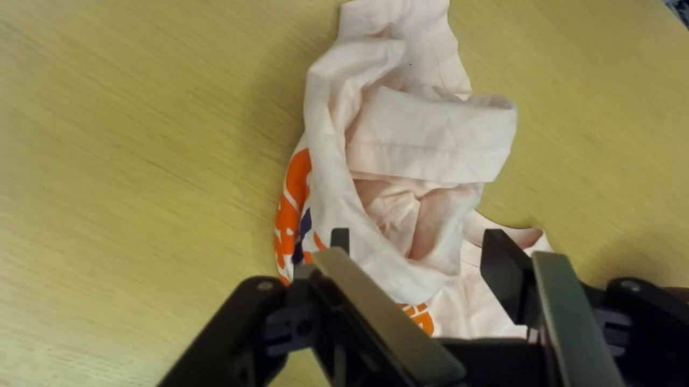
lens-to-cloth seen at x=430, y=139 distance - 0.262 m
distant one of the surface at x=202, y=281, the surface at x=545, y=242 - The surface at x=545, y=242
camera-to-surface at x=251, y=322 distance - 0.094 m
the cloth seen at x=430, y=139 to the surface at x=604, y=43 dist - 0.210 m
